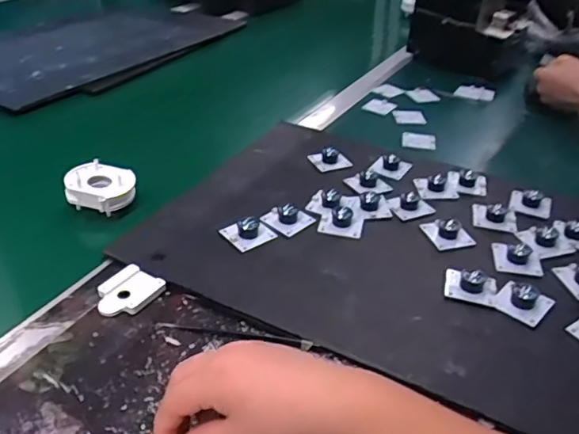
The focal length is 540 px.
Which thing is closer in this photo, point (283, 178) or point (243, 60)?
point (283, 178)

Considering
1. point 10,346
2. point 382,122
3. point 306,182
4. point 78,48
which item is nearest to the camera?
point 10,346

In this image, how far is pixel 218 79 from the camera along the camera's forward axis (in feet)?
3.375

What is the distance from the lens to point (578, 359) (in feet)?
1.435

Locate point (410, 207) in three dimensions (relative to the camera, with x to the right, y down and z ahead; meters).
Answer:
(0.135, -0.011, 0.604)

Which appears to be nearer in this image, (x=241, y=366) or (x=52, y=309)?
(x=241, y=366)

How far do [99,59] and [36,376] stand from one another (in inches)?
27.53

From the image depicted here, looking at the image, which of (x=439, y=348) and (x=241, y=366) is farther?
(x=439, y=348)

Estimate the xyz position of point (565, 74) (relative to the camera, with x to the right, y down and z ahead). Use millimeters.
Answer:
(426, -219, 833)

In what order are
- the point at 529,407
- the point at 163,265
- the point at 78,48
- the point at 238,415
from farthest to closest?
the point at 78,48, the point at 163,265, the point at 529,407, the point at 238,415

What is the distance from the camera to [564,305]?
0.505 meters

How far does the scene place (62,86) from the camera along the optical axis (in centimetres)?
86.4

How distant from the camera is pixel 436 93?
0.925 meters

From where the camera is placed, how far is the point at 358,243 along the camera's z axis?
1.803 ft

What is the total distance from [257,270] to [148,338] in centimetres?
11.9

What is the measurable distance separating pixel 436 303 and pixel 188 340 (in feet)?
0.720

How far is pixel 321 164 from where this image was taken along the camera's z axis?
26.69 inches

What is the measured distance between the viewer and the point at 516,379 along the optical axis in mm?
412

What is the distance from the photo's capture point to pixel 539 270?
517mm

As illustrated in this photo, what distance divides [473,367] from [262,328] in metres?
0.170

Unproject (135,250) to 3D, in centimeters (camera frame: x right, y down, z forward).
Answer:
(-14.9, 3.3, 52.4)

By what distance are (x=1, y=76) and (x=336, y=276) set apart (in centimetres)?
70.0

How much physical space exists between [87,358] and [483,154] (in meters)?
0.703
